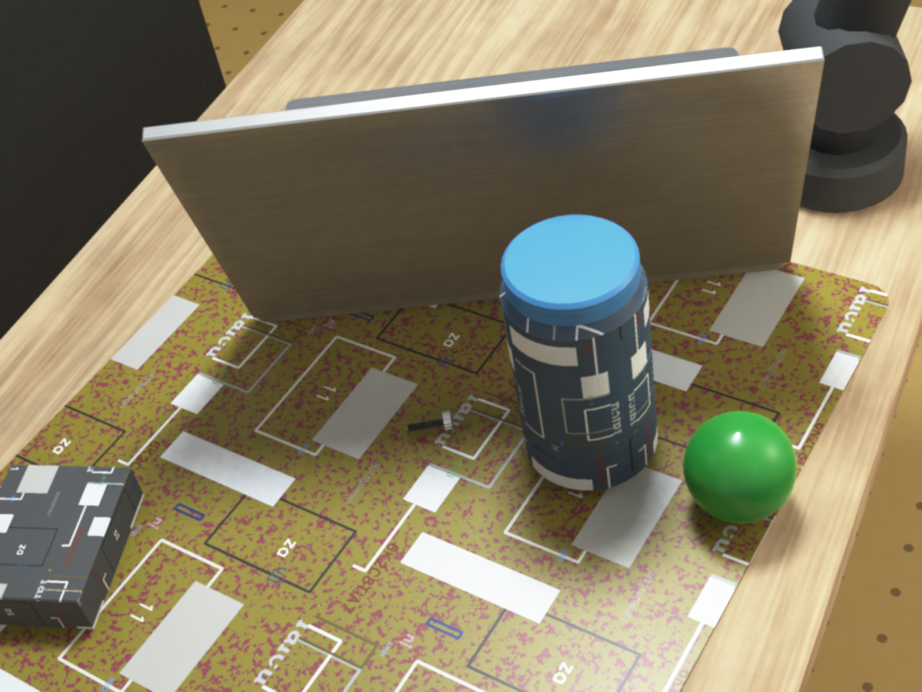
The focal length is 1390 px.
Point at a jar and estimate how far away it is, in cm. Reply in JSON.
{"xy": [581, 350], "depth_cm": 66.0}
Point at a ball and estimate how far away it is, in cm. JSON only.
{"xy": [740, 467], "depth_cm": 67.6}
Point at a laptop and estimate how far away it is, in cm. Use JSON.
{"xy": [497, 175], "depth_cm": 72.7}
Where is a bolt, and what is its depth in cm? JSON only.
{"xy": [433, 424], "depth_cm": 78.2}
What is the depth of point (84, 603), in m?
0.72
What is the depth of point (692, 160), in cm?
72.2
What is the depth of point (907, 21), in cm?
100.0
